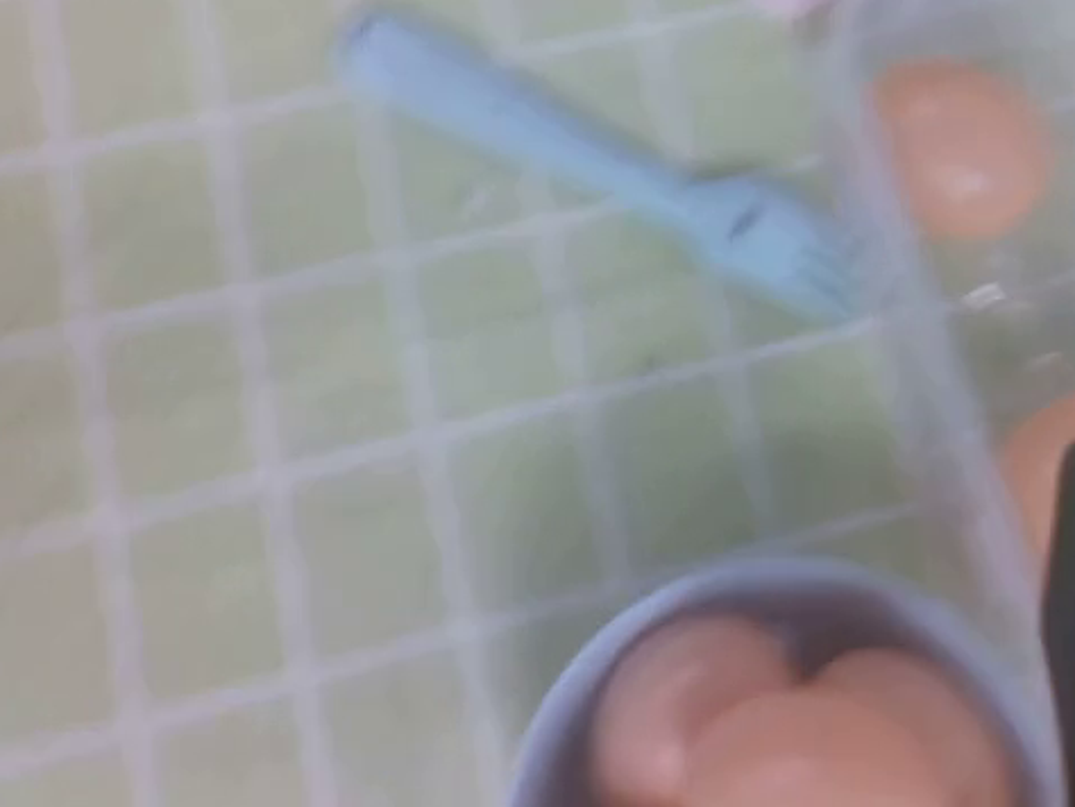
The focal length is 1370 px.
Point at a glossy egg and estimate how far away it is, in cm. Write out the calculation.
Location: (794, 749)
Endpoints: (695, 748), (926, 748)
Apparent span = 926 - 695 = 231 px
True span: about 4.8 cm
Distance = focal length * true span / apparent span = 1370 * 4.8 / 231 = 28.5 cm
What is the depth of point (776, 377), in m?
0.368
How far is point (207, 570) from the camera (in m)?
0.349
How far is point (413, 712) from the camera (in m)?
0.342
